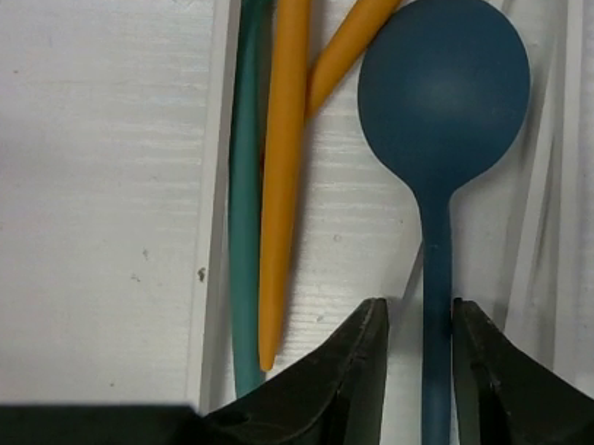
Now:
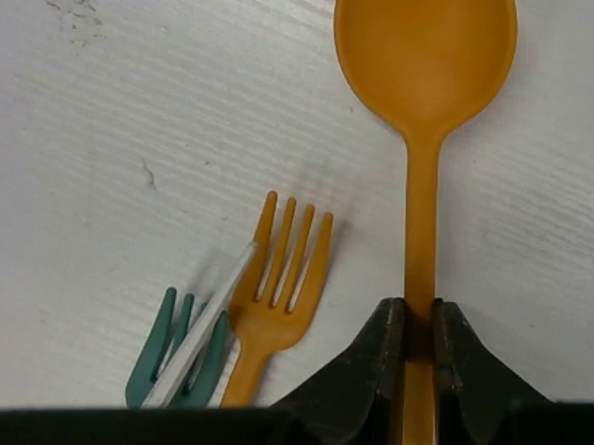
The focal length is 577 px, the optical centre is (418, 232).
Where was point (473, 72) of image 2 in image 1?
moved
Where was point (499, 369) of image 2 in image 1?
on the gripper
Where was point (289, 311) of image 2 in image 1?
out of view
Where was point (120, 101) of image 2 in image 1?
out of view
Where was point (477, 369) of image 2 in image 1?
on the gripper
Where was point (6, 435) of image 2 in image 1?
on the gripper
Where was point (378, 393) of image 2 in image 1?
on the gripper
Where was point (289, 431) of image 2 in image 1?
on the gripper
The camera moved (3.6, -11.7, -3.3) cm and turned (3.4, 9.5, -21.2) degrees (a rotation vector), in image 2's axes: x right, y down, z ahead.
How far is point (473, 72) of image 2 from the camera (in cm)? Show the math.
Match in image 1: it moved, so can't triangulate
Depth by eye: about 13.3 cm
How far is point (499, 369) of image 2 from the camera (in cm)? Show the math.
Match in image 1: it moves with the camera, so can't triangulate
Depth by eye: about 9.5 cm
